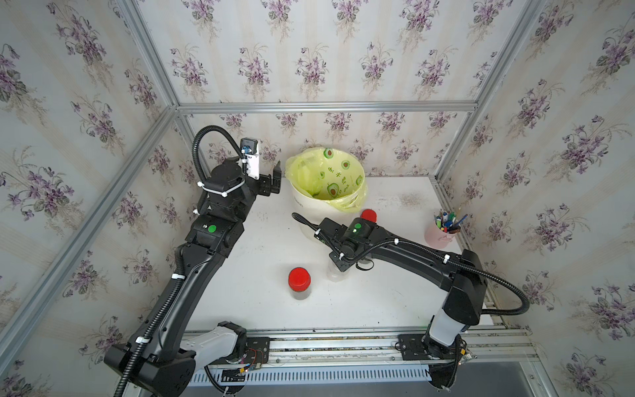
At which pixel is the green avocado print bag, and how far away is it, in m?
(337, 177), 0.957 m
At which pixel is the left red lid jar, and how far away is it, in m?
(299, 279), 0.772 m
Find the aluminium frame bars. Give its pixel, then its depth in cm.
(60, 278), 50.3 cm
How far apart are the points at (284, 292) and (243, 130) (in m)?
0.704
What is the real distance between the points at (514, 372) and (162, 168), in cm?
134.4
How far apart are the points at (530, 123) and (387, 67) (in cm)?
50.4
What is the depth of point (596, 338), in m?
0.591
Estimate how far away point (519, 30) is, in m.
0.769
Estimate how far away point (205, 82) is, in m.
0.907
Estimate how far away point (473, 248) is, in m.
1.043
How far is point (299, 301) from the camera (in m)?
0.842
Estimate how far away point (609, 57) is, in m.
0.571
